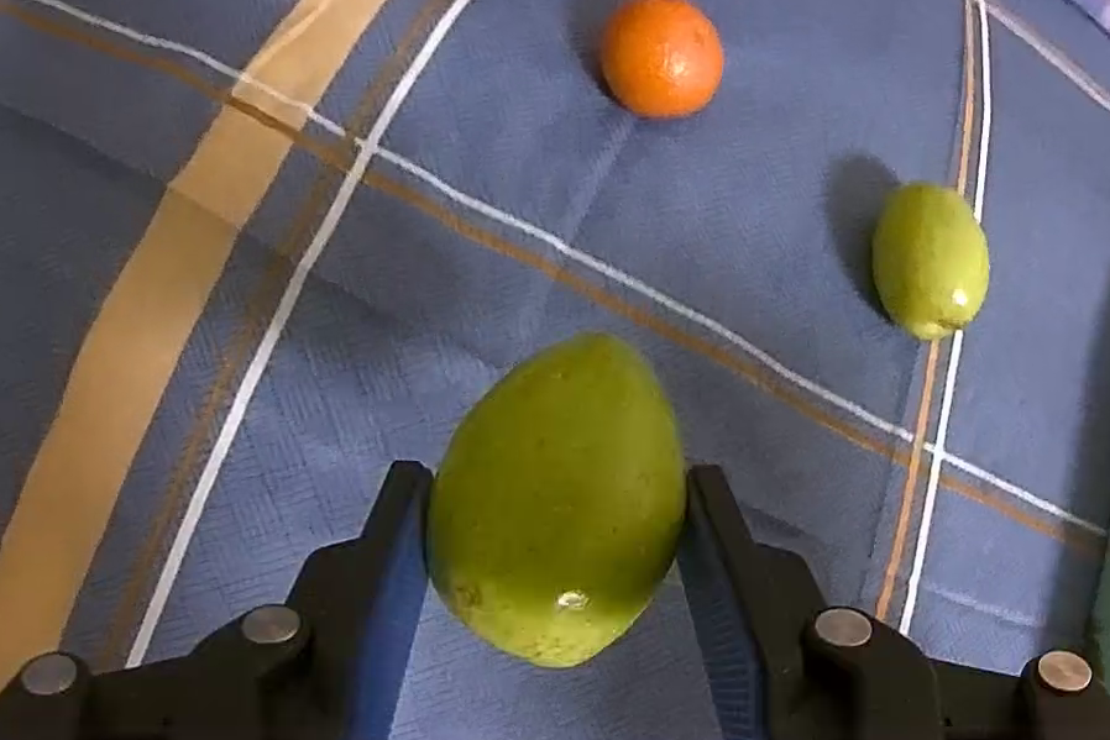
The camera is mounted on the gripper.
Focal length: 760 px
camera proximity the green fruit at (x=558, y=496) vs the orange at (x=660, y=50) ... The green fruit
